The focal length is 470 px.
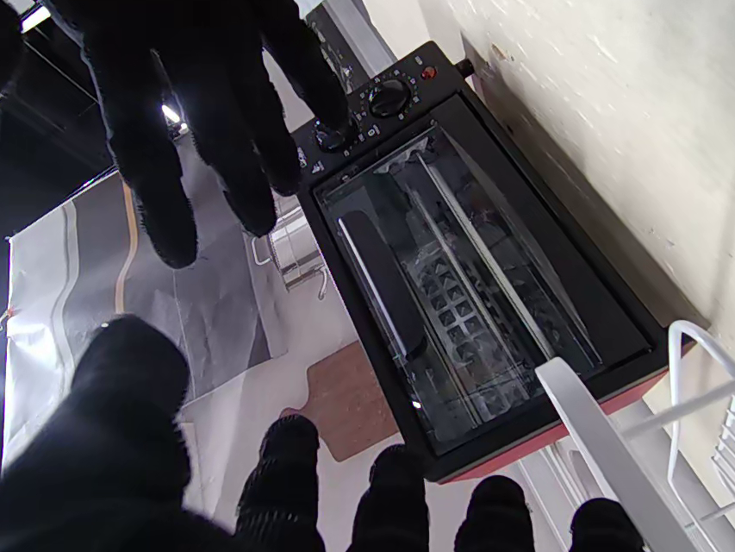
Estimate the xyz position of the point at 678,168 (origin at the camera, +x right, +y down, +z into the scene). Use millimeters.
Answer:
(159, -55, 231)

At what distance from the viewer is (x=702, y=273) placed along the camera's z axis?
0.26m

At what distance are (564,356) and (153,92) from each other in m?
0.26

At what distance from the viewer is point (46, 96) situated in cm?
383.9

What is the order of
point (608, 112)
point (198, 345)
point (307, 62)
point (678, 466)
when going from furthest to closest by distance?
point (198, 345)
point (678, 466)
point (608, 112)
point (307, 62)

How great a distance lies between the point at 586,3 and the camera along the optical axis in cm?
23.2

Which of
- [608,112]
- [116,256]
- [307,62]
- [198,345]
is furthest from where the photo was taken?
[116,256]

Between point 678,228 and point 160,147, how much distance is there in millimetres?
272

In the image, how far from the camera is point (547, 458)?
53.3cm

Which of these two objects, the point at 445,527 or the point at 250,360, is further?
the point at 250,360

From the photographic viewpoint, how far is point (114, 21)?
0.583 ft

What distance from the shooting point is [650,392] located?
0.46 metres

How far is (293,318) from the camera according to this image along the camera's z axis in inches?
29.68

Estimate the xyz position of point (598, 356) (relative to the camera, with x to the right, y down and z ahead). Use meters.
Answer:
(0.141, 0.049, 0.277)

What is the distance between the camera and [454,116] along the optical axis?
0.39 m

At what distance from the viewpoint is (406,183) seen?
392 mm

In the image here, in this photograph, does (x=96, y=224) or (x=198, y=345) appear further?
(x=96, y=224)

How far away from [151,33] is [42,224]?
1408mm

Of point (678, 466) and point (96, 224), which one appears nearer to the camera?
point (678, 466)

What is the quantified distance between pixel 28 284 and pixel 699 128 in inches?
57.00

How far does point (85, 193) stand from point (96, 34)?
129.7cm

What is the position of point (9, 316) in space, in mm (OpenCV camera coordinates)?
(-888, 101, 1225)

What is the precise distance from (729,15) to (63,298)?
1.30m
